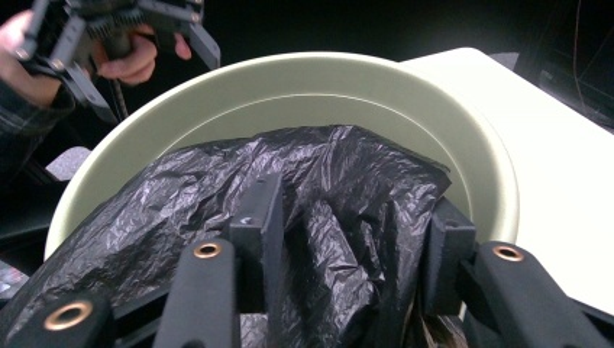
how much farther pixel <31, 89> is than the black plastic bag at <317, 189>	19.8 cm
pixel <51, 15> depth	23.1 cm
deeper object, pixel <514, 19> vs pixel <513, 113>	pixel <514, 19>
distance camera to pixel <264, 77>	23.6 cm
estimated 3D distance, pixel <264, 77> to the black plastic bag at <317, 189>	14.8 cm
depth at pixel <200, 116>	23.2 cm
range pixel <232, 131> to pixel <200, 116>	2.7 cm
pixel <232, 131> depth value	24.8 cm
